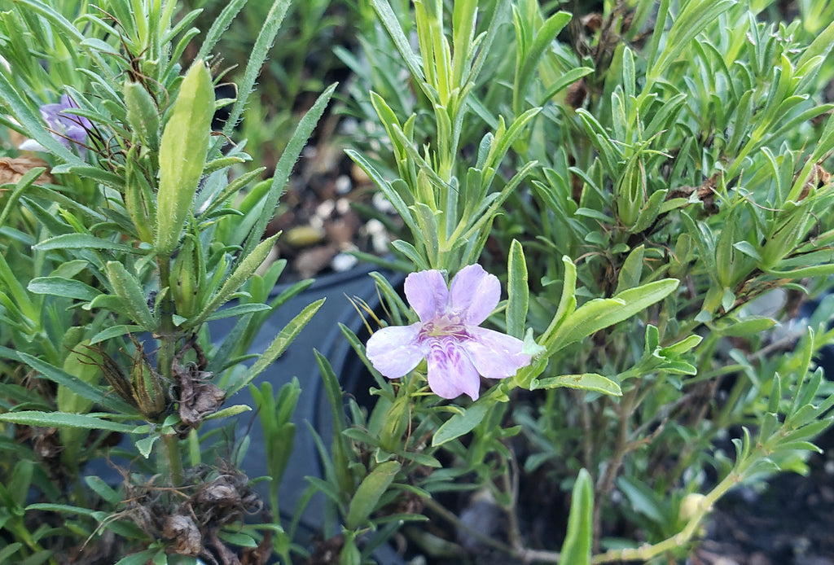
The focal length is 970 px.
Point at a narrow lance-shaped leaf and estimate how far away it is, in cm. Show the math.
Position in the image: (517, 291)
Edges: (516, 240), (517, 337)
Apparent span = sqrt((517 - 516)**2 + (337 - 240)**2) = 97 px
True span ~ 1.7 cm
Depth = focal length * true span / apparent span = 970 * 1.7 / 97 = 17.0 cm
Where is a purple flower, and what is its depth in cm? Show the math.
Position in the image: (449, 335)
Edges: (369, 343), (520, 340)
Apparent span = sqrt((520 - 369)**2 + (343 - 340)**2) = 151 px
True span ~ 2.7 cm
Depth = focal length * true span / apparent span = 970 * 2.7 / 151 = 17.3 cm
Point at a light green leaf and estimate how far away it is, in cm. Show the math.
Position in the image: (607, 312)
Edges: (542, 343), (678, 280)
Apparent span = sqrt((678 - 542)**2 + (343 - 280)**2) = 150 px
True span ~ 2.5 cm
Depth = focal length * true span / apparent span = 970 * 2.5 / 150 = 16.2 cm
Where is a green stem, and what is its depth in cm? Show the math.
Position in the image: (167, 372)
Edges: (164, 255), (173, 485)
Apparent span = sqrt((173 - 164)**2 + (485 - 255)**2) = 230 px
True span ~ 4.2 cm
Depth = focal length * true span / apparent span = 970 * 4.2 / 230 = 17.7 cm
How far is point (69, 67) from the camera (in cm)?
20.6
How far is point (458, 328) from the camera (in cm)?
17.9
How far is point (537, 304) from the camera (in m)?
0.218
